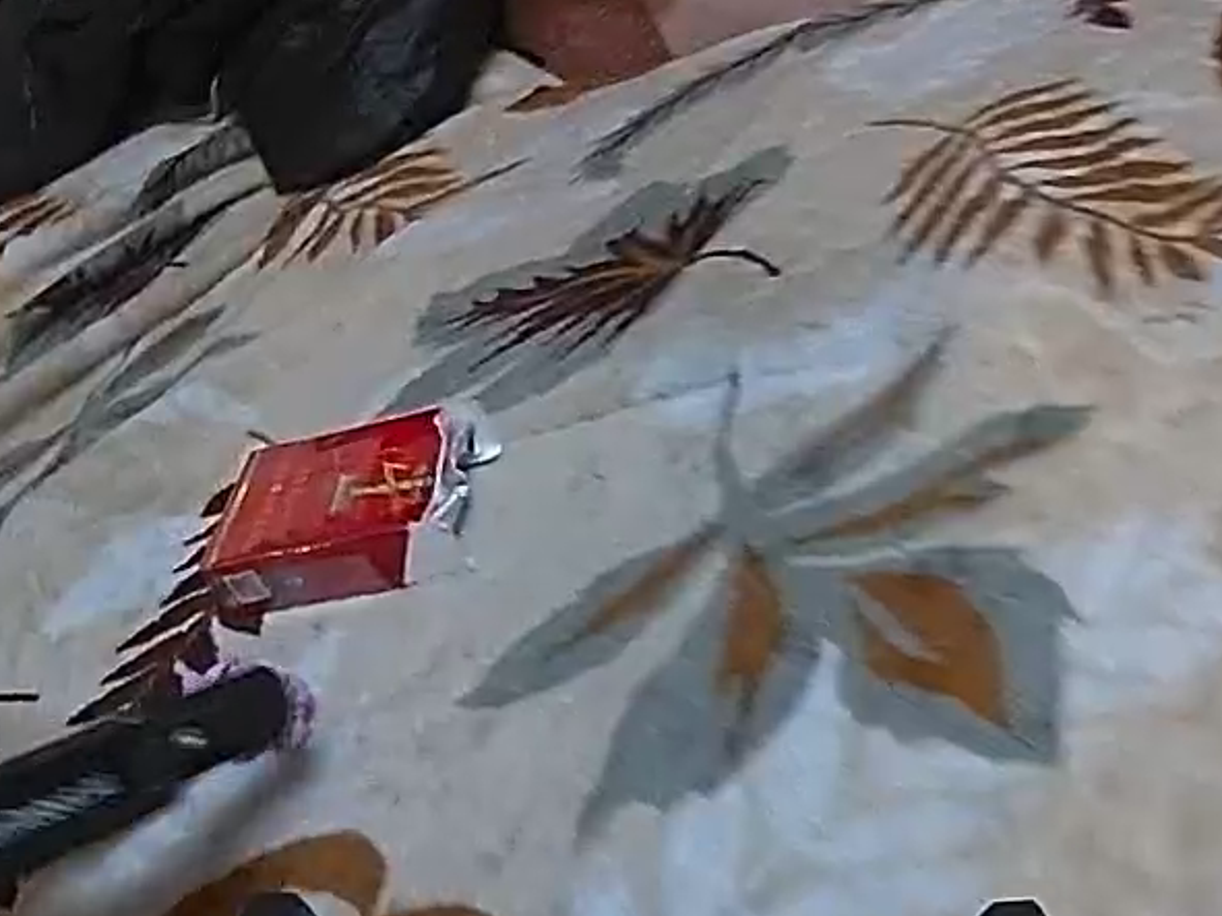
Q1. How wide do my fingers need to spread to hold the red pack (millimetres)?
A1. About 84 mm.

